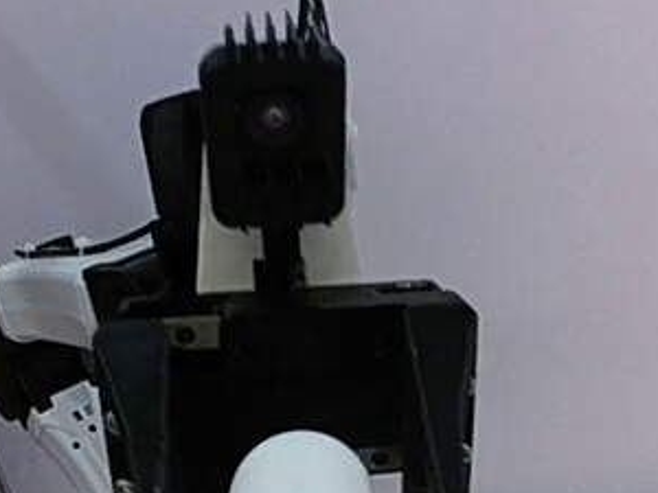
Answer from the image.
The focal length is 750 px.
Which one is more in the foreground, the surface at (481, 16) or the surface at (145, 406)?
The surface at (145, 406)

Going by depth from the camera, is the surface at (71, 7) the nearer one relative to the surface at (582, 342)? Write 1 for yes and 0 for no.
1

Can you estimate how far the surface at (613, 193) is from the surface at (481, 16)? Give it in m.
~0.199 m

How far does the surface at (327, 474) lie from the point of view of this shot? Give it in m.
~0.103 m

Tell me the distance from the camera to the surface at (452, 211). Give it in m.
~0.640 m

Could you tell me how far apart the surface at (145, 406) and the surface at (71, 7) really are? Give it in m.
~0.505 m

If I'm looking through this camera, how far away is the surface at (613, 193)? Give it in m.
~0.645 m

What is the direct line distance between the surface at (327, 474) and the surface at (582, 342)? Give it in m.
~0.628 m

